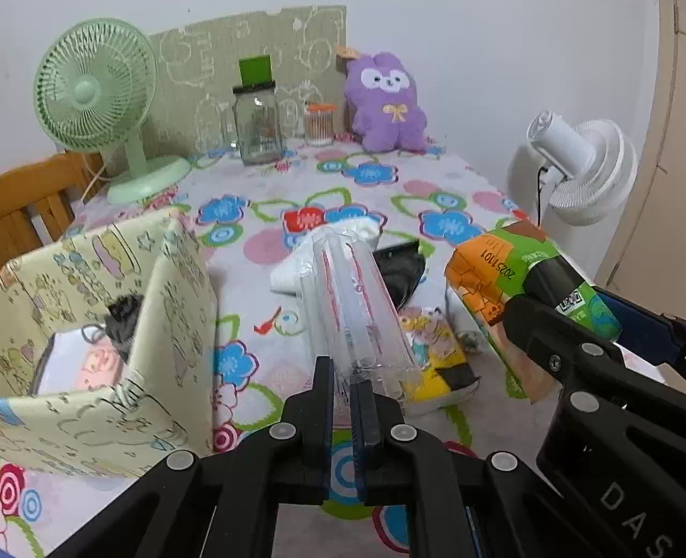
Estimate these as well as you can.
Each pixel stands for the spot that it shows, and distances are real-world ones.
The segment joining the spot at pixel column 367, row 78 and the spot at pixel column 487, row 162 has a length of 41 centimetres.
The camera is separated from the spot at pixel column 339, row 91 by 59 centimetres.
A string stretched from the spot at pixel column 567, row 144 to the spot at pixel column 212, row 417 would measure 78 centimetres.
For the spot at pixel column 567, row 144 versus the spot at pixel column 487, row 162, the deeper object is the spot at pixel column 487, row 162.
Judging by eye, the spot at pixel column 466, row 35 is 53 centimetres from the camera.
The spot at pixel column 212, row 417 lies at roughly 19 centimetres from the camera.
